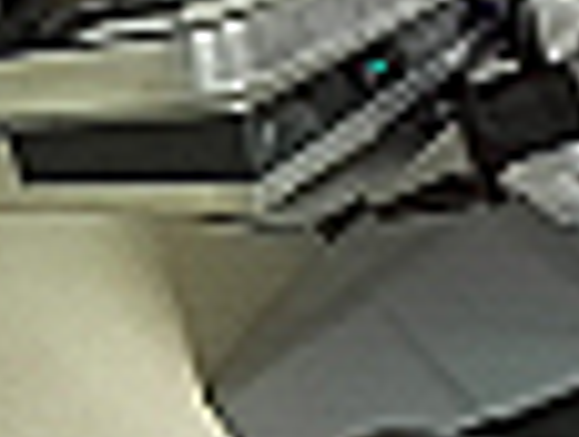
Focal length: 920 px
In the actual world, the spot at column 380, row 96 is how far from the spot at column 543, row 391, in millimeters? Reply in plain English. distance from the spot at column 380, row 96 to the spot at column 543, row 391 is roughly 627 millimeters
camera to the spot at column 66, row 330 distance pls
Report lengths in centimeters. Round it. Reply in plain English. The spot at column 66, row 330 appears at a camera distance of 123 centimeters.
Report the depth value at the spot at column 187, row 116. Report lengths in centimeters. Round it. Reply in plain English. The estimated depth of the spot at column 187, row 116 from the camera is 42 centimeters.
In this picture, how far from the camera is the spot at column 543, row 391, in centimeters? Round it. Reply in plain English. In camera coordinates, the spot at column 543, row 391 has a depth of 108 centimeters.
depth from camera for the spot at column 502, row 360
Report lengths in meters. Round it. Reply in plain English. Measured from the camera, the spot at column 502, row 360 is 1.09 meters away.
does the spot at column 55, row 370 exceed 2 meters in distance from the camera no
